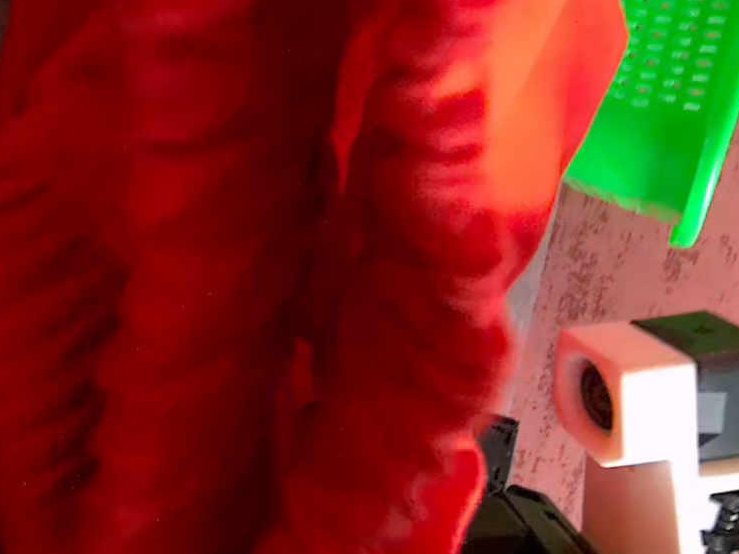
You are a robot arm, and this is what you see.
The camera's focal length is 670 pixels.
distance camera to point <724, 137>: 406 mm
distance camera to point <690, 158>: 428 mm
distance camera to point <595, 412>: 225 mm
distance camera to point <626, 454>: 214 mm
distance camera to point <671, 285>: 759 mm
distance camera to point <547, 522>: 268 mm
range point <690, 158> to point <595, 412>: 248 mm
